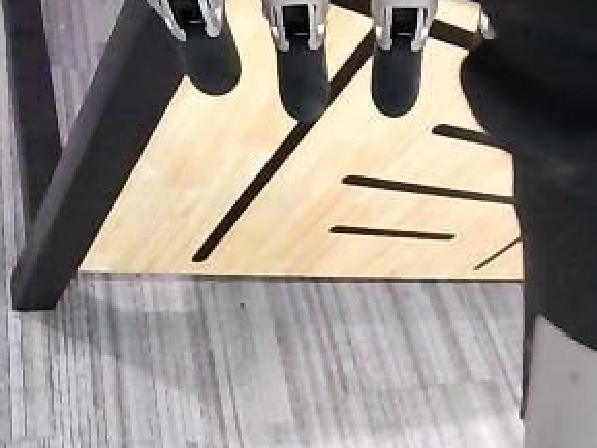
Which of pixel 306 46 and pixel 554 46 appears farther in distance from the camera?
pixel 306 46

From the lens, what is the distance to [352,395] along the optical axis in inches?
29.94

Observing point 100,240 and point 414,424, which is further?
point 414,424

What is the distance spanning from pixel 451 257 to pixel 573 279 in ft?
2.48

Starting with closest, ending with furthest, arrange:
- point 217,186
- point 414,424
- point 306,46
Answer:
point 306,46 < point 217,186 < point 414,424

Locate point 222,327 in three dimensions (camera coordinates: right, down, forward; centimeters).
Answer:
(-8.6, 12.0, 73.1)

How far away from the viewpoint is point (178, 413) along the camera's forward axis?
651mm

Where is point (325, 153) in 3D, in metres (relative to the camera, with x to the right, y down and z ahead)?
(0.023, -0.055, 0.499)

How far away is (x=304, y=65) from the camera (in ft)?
0.60

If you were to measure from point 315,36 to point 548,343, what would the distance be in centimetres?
12.0

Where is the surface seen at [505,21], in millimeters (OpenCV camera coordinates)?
(21, -21, 63)

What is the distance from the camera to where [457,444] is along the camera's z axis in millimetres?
792

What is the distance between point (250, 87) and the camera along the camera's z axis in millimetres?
410

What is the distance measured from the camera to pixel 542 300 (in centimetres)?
7.6

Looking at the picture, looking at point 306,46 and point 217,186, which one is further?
point 217,186

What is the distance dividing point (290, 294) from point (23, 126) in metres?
0.35

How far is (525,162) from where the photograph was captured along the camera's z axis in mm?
69

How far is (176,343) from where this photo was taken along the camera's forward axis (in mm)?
693

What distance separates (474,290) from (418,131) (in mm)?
551

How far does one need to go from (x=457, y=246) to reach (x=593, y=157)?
73.2 centimetres

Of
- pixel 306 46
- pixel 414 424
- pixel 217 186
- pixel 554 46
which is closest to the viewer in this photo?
pixel 554 46

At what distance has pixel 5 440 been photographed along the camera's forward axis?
568 mm

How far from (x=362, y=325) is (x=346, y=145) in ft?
1.28
